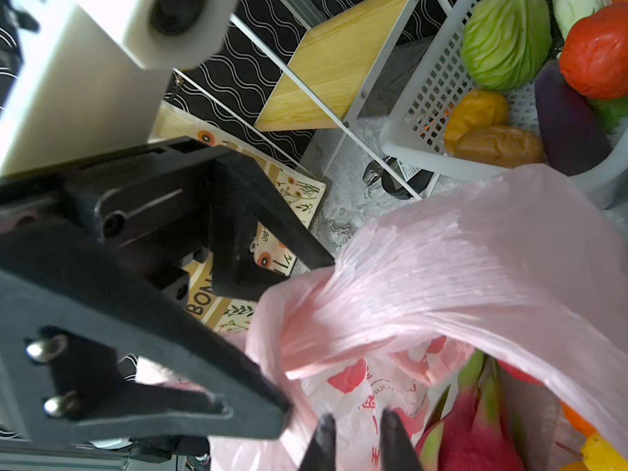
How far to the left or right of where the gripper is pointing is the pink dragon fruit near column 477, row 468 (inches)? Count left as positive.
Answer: -3
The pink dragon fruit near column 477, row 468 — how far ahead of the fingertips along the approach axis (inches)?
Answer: 3
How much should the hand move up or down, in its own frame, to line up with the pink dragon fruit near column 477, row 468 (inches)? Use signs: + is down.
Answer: 5
